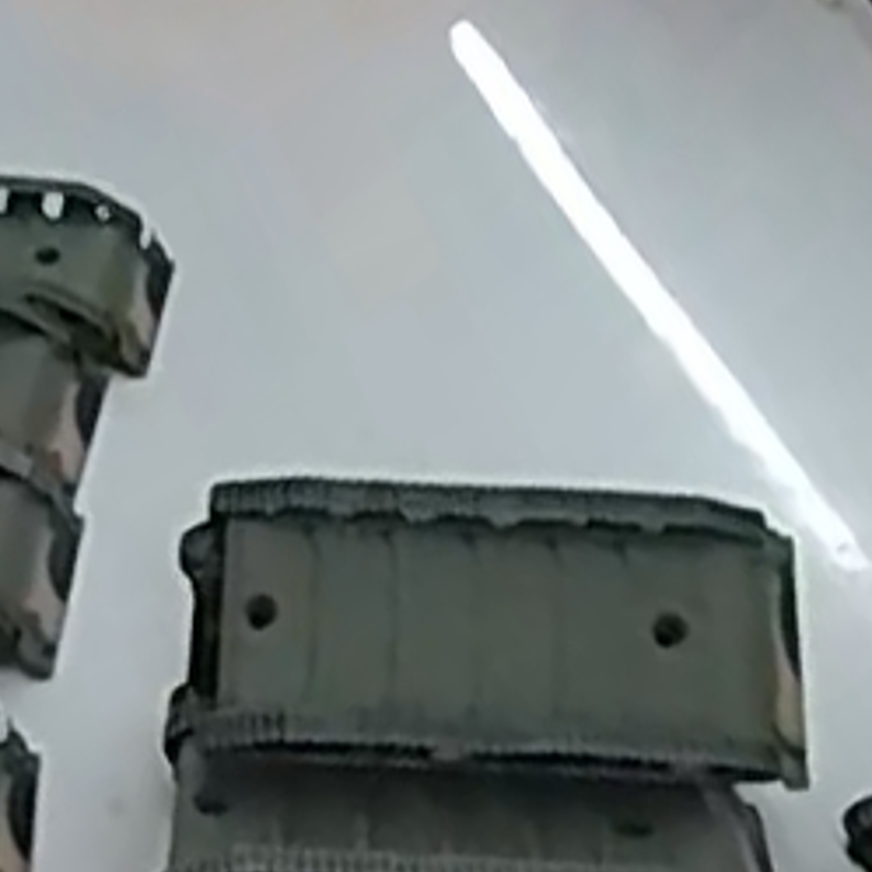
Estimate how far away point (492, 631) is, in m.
0.331
